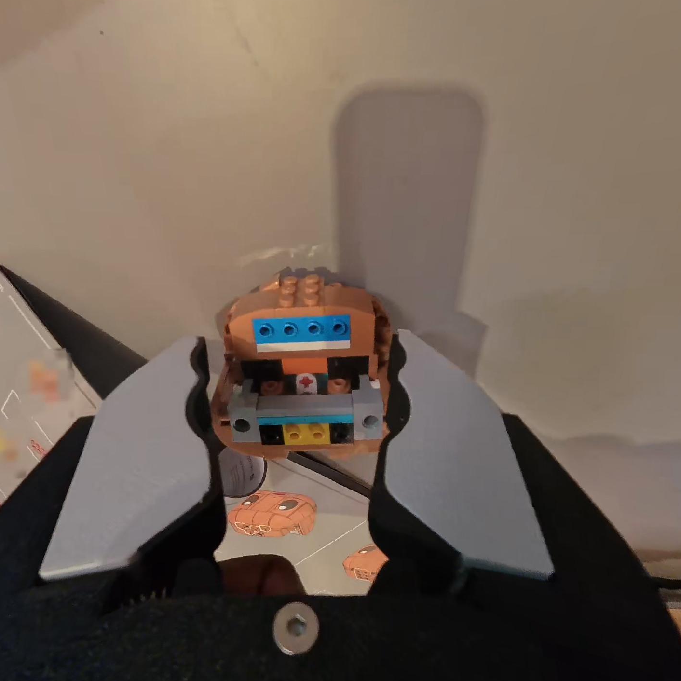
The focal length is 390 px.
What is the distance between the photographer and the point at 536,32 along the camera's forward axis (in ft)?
0.41

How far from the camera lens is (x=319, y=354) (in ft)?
0.43

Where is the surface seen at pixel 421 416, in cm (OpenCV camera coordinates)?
(1.8, 1.8, 9.1)

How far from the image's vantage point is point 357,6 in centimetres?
11.9

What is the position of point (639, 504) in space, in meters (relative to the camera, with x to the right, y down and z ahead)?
(0.175, 0.099, 0.246)

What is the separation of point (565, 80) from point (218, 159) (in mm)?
112

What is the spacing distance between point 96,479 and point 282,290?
0.275 feet

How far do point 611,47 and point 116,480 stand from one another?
6.90 inches

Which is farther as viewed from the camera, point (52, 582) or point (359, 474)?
point (359, 474)

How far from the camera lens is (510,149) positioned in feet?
0.46

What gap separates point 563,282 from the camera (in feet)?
0.55

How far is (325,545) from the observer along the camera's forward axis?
25.2 cm

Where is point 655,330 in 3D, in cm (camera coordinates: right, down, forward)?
(13.2, -0.3, 18.2)

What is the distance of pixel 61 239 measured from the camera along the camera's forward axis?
14.5 cm

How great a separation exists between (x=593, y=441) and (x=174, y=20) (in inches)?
9.97

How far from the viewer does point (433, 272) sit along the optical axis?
16.2cm

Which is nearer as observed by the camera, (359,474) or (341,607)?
(341,607)

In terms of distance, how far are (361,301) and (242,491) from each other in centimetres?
11.5

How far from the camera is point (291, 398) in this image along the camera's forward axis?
133 millimetres

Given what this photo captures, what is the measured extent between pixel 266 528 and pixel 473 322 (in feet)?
0.57
